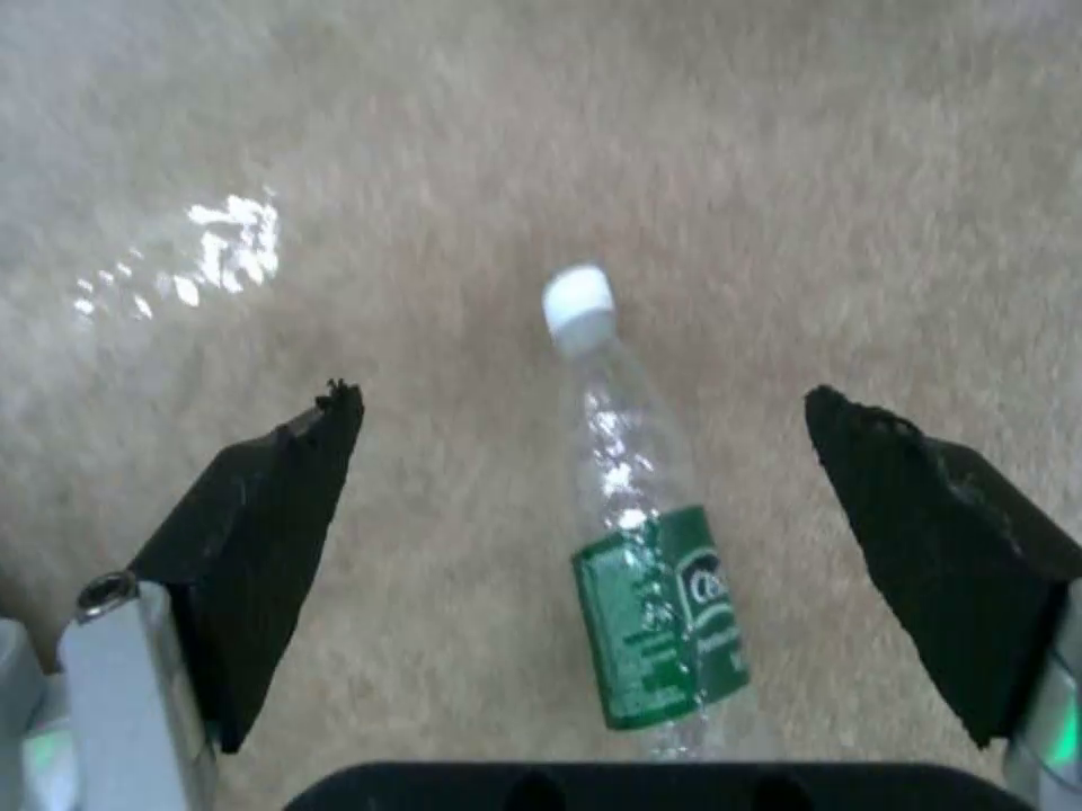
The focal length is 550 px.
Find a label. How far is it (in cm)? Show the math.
Pixel: (659, 617)
Edge pixels: (589, 638), (729, 599)
Size in pixels = √((729 − 589)² + (638 − 599)²) = 145 px
Physical size ≈ 5.6 cm
Distance = focal length × physical size ÷ size in pixels = 550 × 5.6 ÷ 145 = 21.2 cm
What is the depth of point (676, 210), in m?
0.30
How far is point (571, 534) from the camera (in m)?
0.27
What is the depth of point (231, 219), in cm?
30.8
